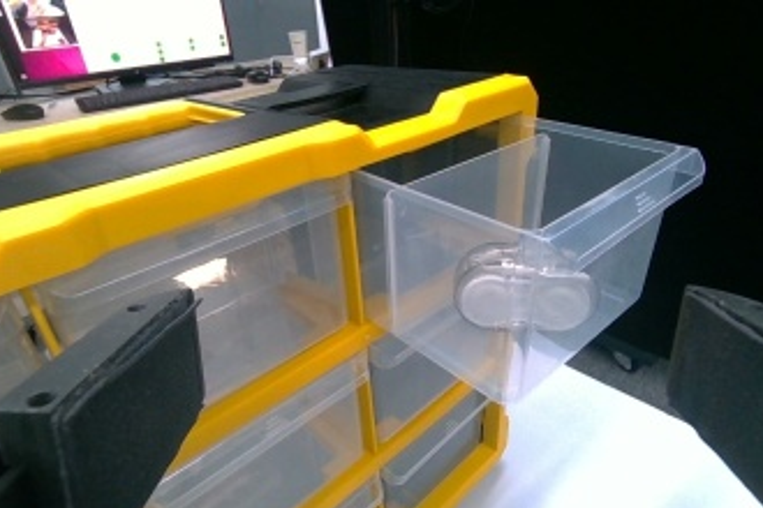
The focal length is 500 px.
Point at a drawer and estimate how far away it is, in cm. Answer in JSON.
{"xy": [528, 252], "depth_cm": 16.3}
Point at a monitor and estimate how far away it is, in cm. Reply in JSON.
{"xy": [70, 40], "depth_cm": 133.9}
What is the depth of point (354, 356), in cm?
25.2
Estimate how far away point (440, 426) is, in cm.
33.6
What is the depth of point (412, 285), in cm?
21.7
